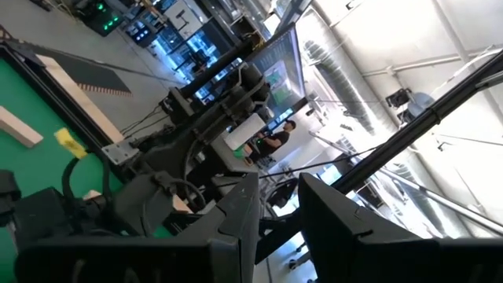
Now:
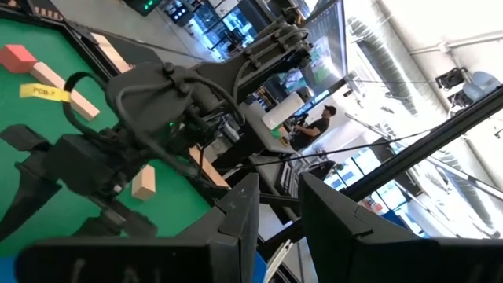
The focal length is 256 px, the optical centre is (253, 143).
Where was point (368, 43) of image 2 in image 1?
[325, 66]
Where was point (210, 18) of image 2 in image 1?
[174, 39]
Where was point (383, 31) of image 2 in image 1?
[337, 55]
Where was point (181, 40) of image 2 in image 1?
[143, 61]
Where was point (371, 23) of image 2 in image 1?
[327, 47]
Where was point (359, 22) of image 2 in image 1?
[317, 46]
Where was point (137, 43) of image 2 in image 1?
[95, 64]
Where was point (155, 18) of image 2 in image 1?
[115, 39]
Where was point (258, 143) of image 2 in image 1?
[220, 164]
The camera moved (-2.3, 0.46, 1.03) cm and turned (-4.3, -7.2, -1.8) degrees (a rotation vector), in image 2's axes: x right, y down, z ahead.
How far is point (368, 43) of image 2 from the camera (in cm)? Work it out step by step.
Match in image 1: (325, 66)
Lens distortion: small
Corrected for the turn = (325, 66) rotated by (4.3, 7.2, 1.8) degrees = (367, 43)
Shift in x = 367 − 368 = -1 px, too small to triangulate
Estimated depth ≈ 399.2 cm
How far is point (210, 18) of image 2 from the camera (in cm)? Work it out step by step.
Match in image 1: (174, 39)
Lens distortion: small
Corrected for the turn = (174, 39) rotated by (4.3, 7.2, 1.8) degrees = (210, 17)
Shift in y = 17 − 18 = -1 px, too small to triangulate
Estimated depth ≈ 491.6 cm
